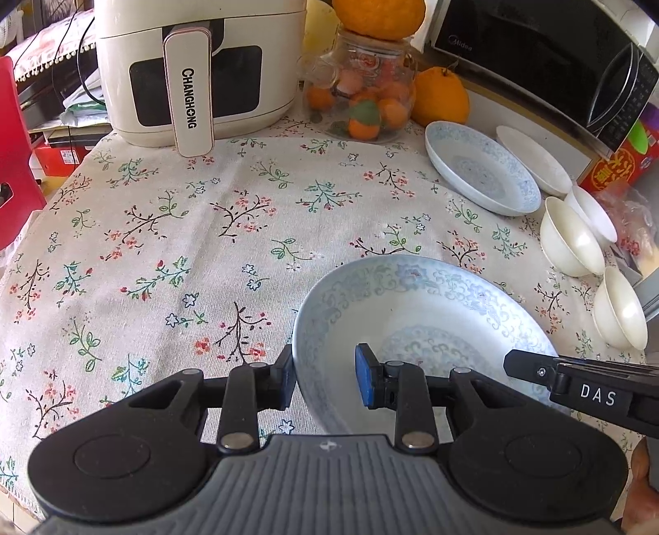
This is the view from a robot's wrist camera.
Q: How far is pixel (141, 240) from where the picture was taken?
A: approximately 21.7 cm
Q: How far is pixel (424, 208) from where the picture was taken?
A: approximately 29.1 cm
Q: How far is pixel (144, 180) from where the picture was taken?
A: approximately 25.2 cm
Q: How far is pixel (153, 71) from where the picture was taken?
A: approximately 20.0 cm
